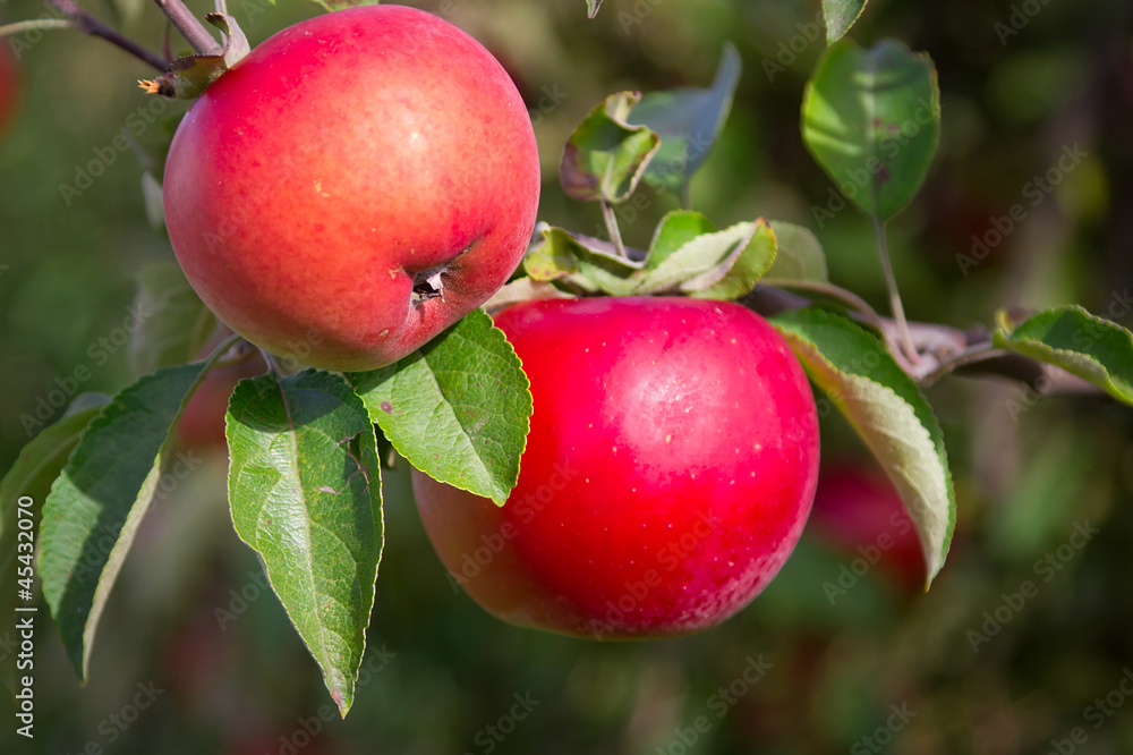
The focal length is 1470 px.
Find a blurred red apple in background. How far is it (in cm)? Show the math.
Position in the image: (867, 522)
Edge pixels: (823, 471), (923, 585)
Span in the image = √((923 − 823)² + (585 − 471)²) = 152 px
Real span ≈ 5.2 cm
Distance from the camera = focal length × real span ÷ span in the image = 1470 × 5.2 ÷ 152 = 50.3 cm
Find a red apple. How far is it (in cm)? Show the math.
Position in the image: (638, 472)
Edge pixels: (485, 608), (781, 339)
Span in the image = √((781 − 485)² + (608 − 339)²) = 400 px
Real span ≈ 7.3 cm
Distance from the camera = focal length × real span ÷ span in the image = 1470 × 7.3 ÷ 400 = 26.8 cm
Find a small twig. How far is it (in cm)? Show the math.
Position in the image: (945, 350)
Edge pixels: (748, 296), (1101, 391)
Span in the image = √((1101 − 748)² + (391 − 296)²) = 366 px
Real span ≈ 8.0 cm
Distance from the camera = focal length × real span ÷ span in the image = 1470 × 8.0 ÷ 366 = 32.1 cm
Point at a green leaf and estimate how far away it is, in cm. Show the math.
Position in the image: (312, 509)
Edge pixels: (288, 376), (346, 713)
Span in the image = √((346 − 288)² + (713 − 376)²) = 342 px
Real span ≈ 5.9 cm
Distance from the camera = focal length × real span ÷ span in the image = 1470 × 5.9 ÷ 342 = 25.4 cm
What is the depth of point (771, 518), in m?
0.274
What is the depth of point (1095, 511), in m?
0.476
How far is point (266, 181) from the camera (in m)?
0.229
